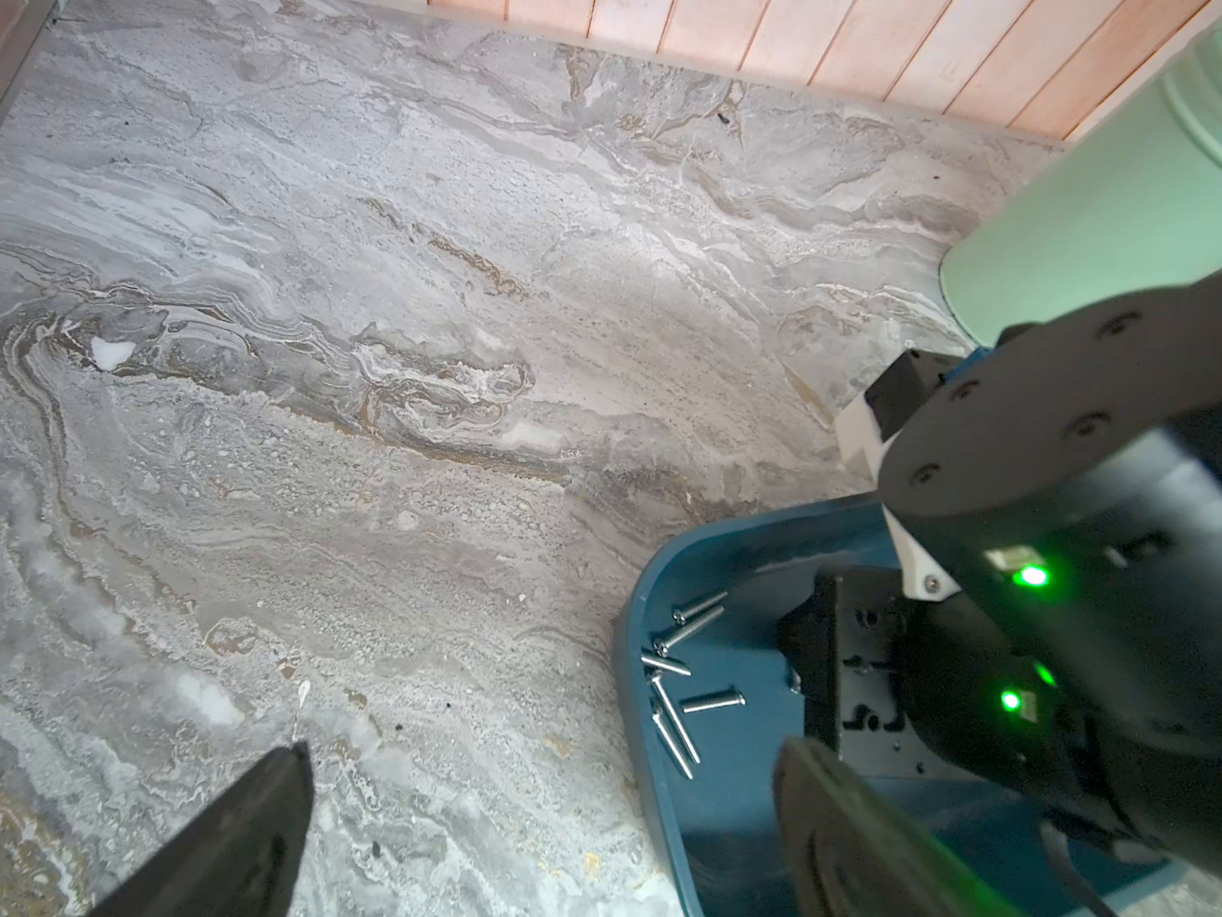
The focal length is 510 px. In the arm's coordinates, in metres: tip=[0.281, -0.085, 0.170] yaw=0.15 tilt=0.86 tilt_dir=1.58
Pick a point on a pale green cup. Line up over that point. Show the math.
Pale green cup: pixel (1133, 198)
Spot straight below the gripper: (491, 715)
Error right in the image ≈ 0.330 m
Error up in the image ≈ 0.240 m
Image right, in the arm's axes = (cos(yaw), sin(yaw)) = (cos(0.15), sin(0.15)) = (0.989, 0.149)
Image up, in the arm's axes = (-sin(yaw), cos(yaw)) = (-0.149, 0.989)
Move = error right * image right + error up * image up = 0.330 * (0.989, 0.149) + 0.240 * (-0.149, 0.989) = (0.291, 0.287) m
Goal = tip + move = (0.281, -0.085) + (0.291, 0.287) = (0.572, 0.202) m
Distance to move = sqrt(0.291^2 + 0.287^2) = 0.409 m
Lined up to begin with (within 0.02 m)? 0.409 >= 0.02, so no
